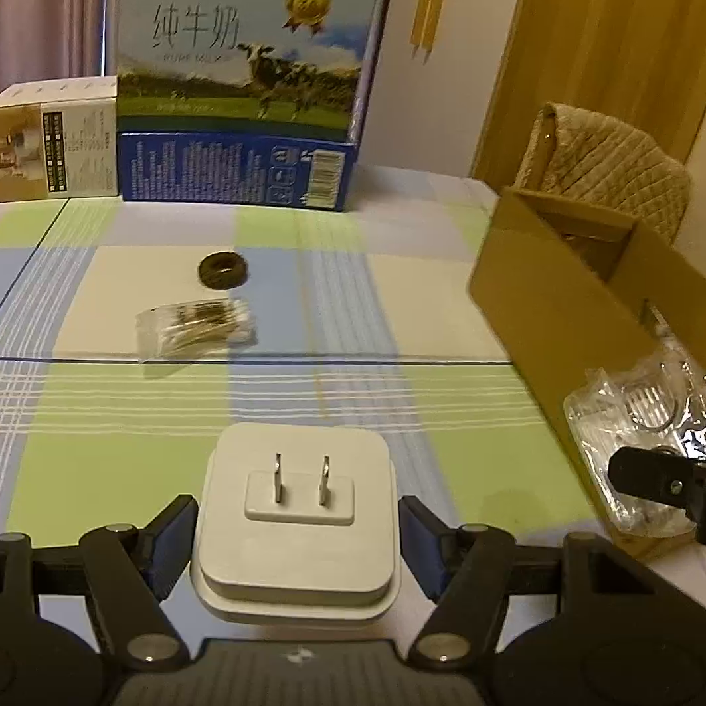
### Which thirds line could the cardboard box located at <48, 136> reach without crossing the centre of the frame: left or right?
left

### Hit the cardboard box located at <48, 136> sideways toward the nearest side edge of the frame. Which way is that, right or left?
left

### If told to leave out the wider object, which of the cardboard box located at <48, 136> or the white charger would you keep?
the white charger

